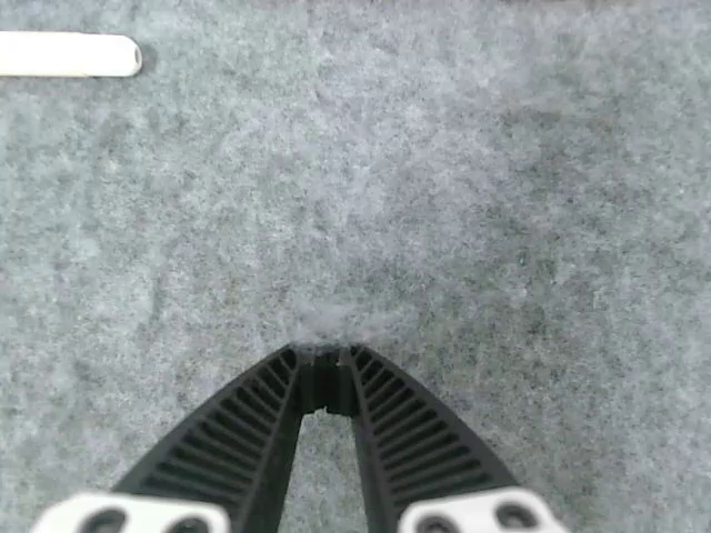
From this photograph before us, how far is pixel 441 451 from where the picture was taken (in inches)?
3.44

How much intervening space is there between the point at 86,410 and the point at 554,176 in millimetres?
151

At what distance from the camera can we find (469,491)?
0.079 m

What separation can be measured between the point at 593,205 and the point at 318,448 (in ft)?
0.356

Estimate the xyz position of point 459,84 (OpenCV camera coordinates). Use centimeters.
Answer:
(2.9, -5.8, 15.9)

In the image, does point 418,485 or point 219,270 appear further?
point 219,270

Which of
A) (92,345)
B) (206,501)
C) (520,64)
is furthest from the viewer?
(520,64)

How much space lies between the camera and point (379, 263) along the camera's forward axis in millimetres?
147

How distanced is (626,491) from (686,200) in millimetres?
89

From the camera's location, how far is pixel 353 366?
119mm

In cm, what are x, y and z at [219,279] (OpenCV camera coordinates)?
(-4.2, 0.3, 14.4)

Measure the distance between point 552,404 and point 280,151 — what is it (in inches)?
4.28

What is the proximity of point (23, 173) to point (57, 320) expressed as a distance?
0.148 feet

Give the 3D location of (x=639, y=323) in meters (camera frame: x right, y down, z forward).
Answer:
(0.080, 0.017, 0.148)

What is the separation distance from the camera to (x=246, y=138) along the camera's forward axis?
15.2 cm

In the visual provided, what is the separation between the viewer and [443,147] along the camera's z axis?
15.5cm

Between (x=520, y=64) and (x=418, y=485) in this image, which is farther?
(x=520, y=64)

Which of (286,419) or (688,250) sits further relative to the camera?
(688,250)

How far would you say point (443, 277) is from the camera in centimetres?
14.8

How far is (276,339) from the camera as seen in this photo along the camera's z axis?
5.59 inches

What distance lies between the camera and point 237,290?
0.144m

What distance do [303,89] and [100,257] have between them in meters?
0.078

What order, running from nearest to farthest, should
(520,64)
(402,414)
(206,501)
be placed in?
(206,501), (402,414), (520,64)
